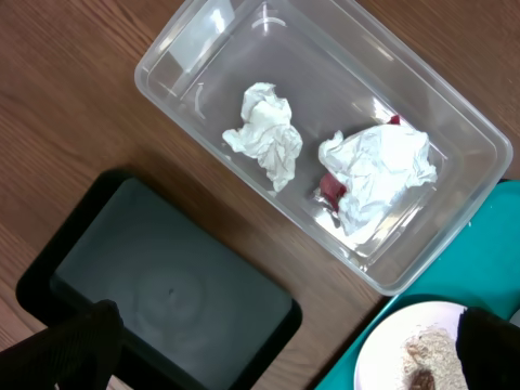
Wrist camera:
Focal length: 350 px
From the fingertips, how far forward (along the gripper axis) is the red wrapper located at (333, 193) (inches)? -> 10.7 in
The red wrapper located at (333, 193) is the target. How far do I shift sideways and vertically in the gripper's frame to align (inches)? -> Right 1.8 in, down 3.6 in
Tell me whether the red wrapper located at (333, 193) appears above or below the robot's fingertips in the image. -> Above
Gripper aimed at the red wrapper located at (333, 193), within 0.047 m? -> No
